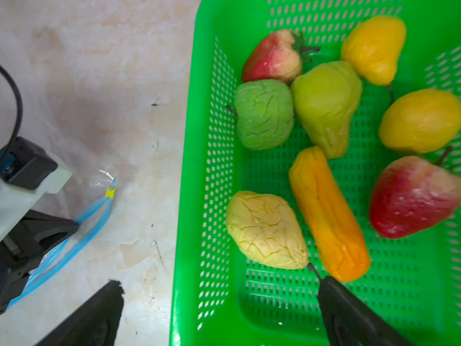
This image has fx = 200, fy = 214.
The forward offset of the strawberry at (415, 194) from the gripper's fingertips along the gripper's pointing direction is 8 centimetres.
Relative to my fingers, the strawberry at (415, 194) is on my right.
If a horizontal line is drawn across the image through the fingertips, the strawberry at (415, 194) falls above it.
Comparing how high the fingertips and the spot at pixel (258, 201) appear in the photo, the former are lower.
